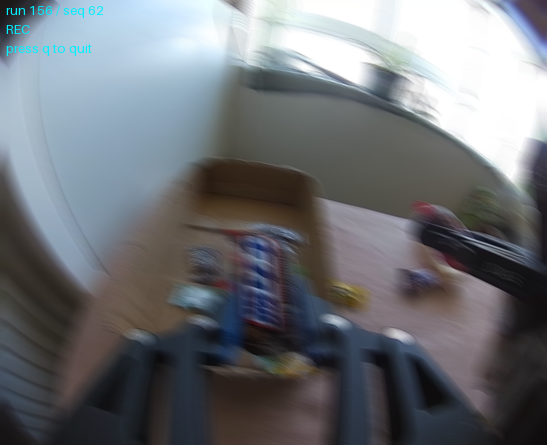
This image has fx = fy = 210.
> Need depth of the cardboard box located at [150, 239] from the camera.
18.2 centimetres
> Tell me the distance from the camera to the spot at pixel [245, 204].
32.0 centimetres
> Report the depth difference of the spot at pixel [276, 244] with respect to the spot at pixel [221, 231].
-14.6 centimetres
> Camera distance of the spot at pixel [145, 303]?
16.5 centimetres
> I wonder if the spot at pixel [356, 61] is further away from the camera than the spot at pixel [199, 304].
yes
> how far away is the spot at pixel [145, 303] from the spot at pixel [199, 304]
5.4 centimetres
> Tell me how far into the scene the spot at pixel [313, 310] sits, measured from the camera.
8.4 centimetres
